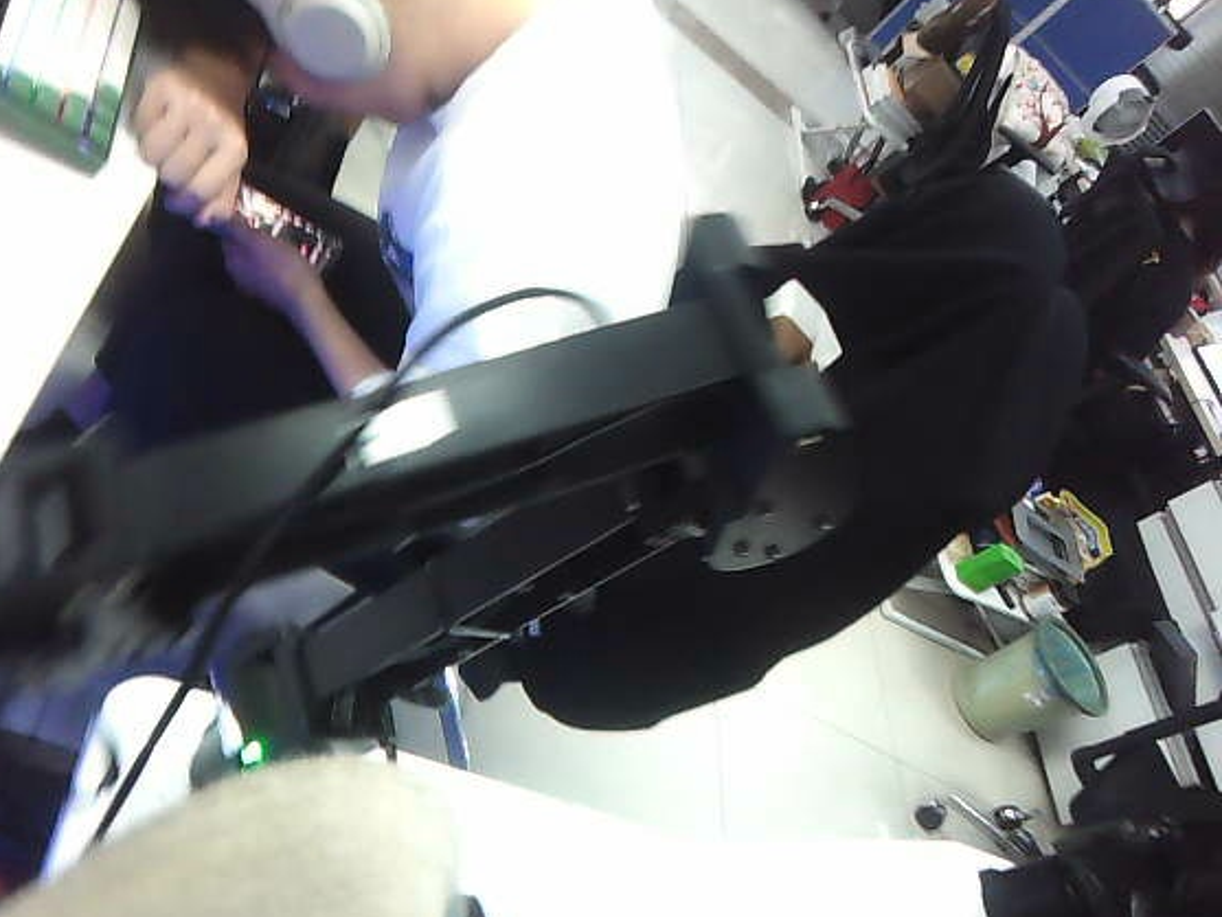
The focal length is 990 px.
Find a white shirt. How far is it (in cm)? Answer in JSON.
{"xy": [547, 178], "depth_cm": 78.3}
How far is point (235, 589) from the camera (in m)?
0.30
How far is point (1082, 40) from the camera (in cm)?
419.0
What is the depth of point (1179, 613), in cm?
284.0
